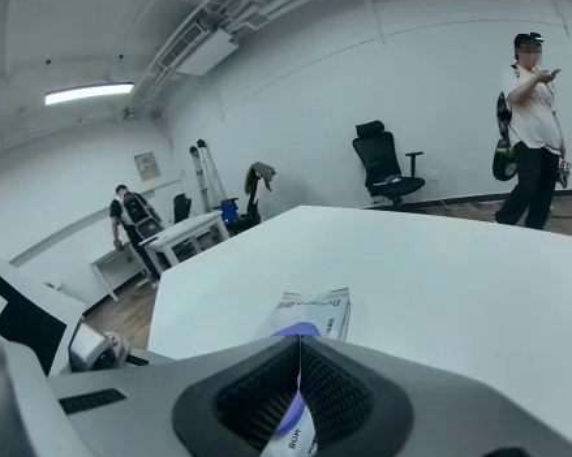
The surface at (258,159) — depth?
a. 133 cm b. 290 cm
b
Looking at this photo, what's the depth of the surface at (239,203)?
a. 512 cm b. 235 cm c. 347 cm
c
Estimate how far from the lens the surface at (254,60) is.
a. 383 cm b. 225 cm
b
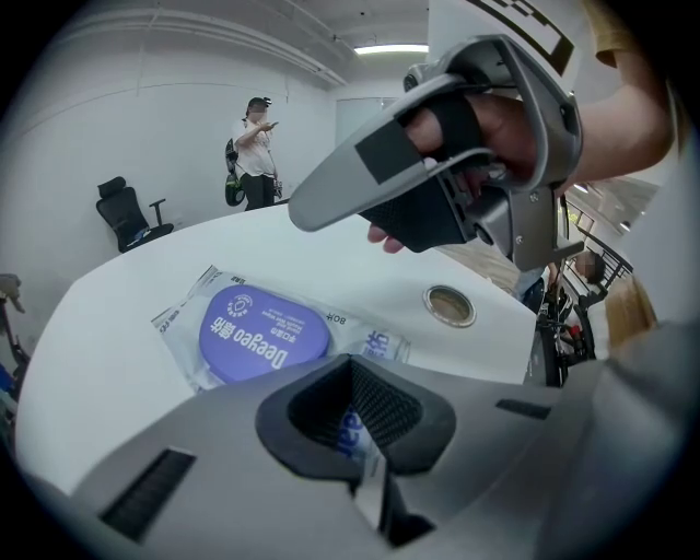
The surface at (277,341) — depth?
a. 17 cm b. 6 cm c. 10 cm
c
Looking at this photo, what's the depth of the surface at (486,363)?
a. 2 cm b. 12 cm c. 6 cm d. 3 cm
b
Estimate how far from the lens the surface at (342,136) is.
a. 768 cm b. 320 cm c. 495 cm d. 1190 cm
b
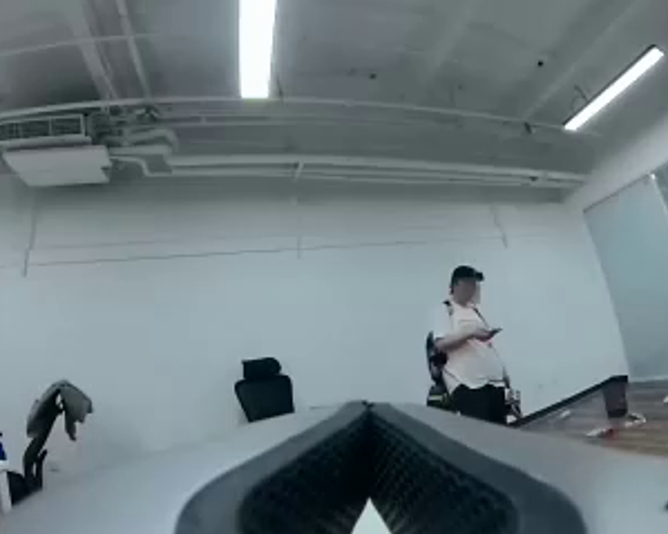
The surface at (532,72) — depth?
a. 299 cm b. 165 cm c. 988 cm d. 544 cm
a
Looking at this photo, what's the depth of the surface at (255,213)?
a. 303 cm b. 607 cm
a
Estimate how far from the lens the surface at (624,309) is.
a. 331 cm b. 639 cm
a
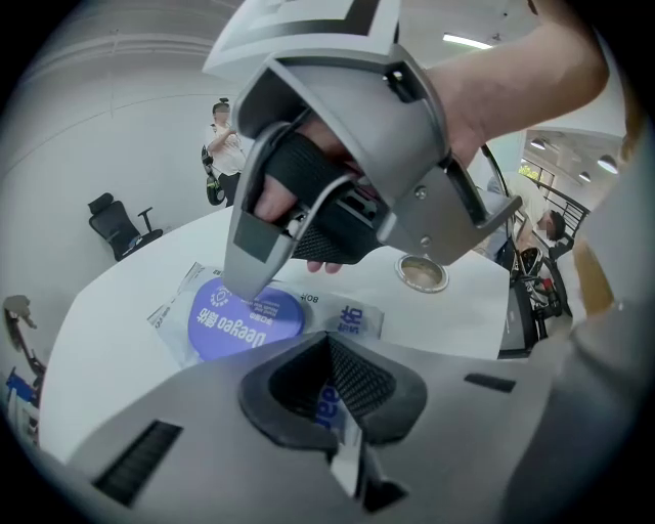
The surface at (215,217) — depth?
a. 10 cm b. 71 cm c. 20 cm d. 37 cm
d
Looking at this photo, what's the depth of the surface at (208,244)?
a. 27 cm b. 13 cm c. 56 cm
a
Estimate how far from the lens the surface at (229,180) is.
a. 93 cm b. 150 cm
b
